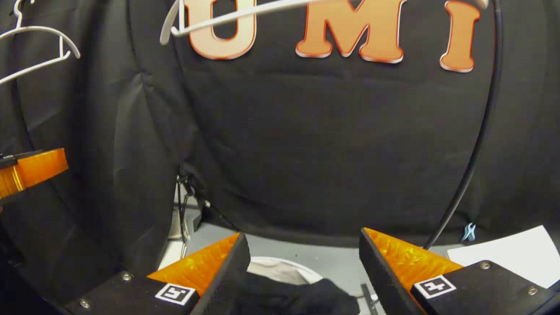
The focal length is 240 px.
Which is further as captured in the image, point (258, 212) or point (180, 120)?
point (258, 212)

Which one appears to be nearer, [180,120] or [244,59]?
[244,59]

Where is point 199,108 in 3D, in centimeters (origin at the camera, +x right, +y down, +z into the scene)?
(-35.4, -23.1, 94.0)

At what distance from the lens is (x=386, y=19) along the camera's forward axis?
1.982 ft

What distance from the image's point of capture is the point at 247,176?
111.8 centimetres

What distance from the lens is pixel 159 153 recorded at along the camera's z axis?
3.567 ft

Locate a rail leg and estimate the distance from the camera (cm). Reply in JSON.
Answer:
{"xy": [483, 130], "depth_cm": 30.3}

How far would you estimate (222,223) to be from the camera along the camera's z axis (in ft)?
4.428

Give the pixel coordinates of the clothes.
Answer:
[295,306]

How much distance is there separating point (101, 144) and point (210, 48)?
68.5cm

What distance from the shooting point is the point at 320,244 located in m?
1.271

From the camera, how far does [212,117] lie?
0.956 m

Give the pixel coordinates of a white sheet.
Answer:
(508, 260)

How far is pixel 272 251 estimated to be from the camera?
4.103ft

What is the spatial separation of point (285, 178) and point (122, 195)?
32.30 inches

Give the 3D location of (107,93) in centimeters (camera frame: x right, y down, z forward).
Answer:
(-77.8, -28.2, 78.4)

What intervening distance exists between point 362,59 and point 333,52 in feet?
0.355

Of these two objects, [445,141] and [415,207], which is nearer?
[445,141]

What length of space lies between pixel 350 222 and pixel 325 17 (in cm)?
111.6

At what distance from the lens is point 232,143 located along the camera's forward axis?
3.353 feet
